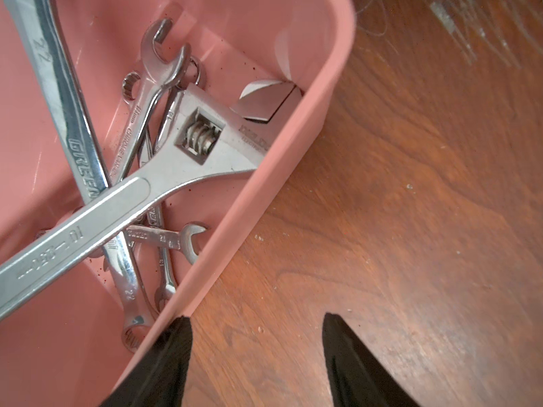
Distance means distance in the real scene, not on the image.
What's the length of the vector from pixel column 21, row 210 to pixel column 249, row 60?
182 millimeters
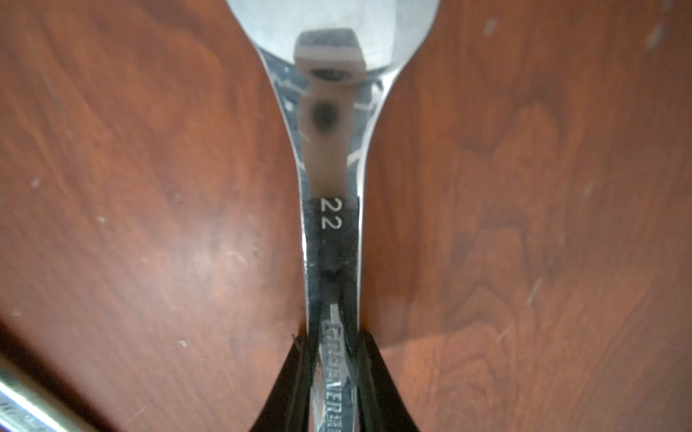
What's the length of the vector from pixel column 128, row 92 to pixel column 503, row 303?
128 millimeters
